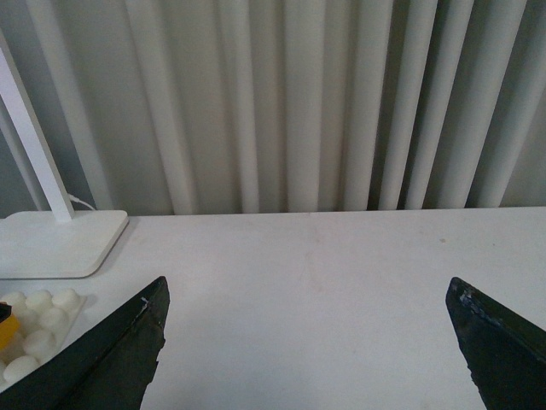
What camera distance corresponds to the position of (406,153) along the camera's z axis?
581 mm

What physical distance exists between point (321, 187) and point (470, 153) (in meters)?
0.259

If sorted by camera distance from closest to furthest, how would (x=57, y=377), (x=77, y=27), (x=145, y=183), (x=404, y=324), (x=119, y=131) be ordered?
1. (x=57, y=377)
2. (x=404, y=324)
3. (x=77, y=27)
4. (x=119, y=131)
5. (x=145, y=183)

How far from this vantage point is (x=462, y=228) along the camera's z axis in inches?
21.96

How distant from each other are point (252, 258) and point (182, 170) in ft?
0.722

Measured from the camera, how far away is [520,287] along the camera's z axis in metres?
0.439

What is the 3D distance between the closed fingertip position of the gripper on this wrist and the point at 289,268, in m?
0.385

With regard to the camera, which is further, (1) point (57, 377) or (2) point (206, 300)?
(2) point (206, 300)

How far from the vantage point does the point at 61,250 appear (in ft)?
1.630

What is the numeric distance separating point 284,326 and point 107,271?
0.269 m

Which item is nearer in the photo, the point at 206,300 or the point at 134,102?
the point at 206,300

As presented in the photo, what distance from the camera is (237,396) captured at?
1.051 ft

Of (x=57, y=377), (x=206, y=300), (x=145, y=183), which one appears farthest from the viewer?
(x=145, y=183)

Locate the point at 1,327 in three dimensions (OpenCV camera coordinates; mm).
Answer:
(-272, 118, 336)

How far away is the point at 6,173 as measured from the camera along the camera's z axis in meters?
0.644

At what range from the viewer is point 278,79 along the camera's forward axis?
55.1 centimetres

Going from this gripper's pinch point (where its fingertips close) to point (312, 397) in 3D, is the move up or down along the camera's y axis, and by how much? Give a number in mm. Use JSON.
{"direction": "down", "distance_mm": 155}

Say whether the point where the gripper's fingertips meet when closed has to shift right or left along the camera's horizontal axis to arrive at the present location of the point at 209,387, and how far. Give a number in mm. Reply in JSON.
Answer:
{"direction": "left", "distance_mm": 70}

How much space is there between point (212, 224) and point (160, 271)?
133 mm

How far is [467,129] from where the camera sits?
0.553m

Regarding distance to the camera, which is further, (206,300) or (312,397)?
(206,300)

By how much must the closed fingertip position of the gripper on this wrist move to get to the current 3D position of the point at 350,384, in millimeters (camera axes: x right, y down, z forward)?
(67, 148, 227)

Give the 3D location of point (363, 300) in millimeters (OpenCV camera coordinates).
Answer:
(113, 114, 425)

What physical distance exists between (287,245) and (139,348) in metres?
0.451

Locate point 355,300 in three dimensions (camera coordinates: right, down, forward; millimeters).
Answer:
(103, 114, 425)

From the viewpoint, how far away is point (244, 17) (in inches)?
19.10

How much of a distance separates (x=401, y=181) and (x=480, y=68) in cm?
20.9
